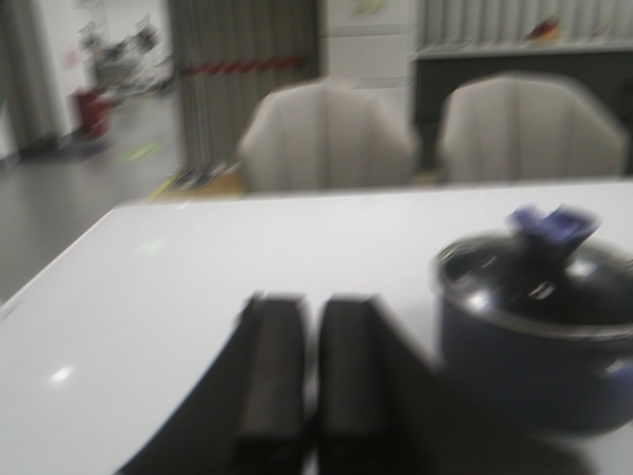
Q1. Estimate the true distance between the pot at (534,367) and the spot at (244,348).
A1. Around 301mm.

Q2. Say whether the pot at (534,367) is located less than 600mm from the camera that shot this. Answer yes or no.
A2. Yes.

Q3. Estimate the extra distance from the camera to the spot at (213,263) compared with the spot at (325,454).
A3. Around 572mm.

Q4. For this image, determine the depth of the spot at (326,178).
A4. Around 1391mm.

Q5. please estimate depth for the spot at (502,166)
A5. Around 1350mm.

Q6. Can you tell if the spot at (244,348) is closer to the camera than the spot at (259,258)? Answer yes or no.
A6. Yes.

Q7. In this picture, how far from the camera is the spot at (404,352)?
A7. Around 89mm.

